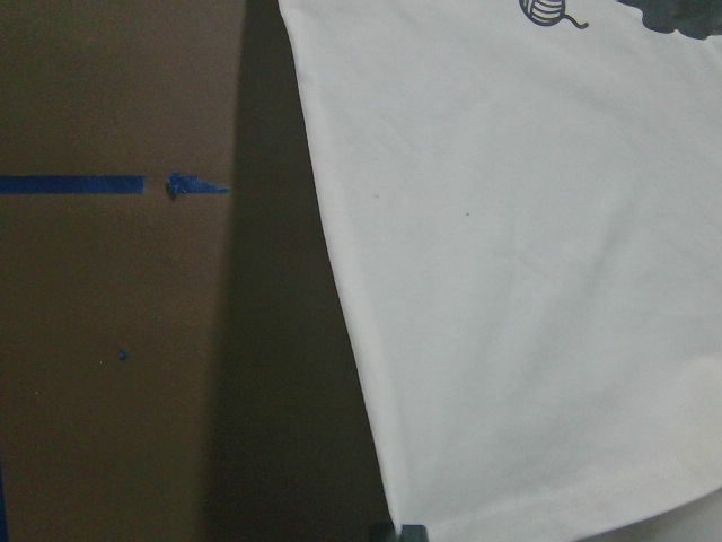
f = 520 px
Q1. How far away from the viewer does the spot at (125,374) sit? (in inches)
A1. 11.8 inches.

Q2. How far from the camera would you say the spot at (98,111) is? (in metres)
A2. 0.285 metres.

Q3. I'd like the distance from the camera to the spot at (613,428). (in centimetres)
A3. 29.4 centimetres.

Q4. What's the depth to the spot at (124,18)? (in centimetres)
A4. 28.2 centimetres.

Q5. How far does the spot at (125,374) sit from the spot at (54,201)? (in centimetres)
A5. 10.3 centimetres.

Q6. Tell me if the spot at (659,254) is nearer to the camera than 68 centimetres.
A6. Yes.

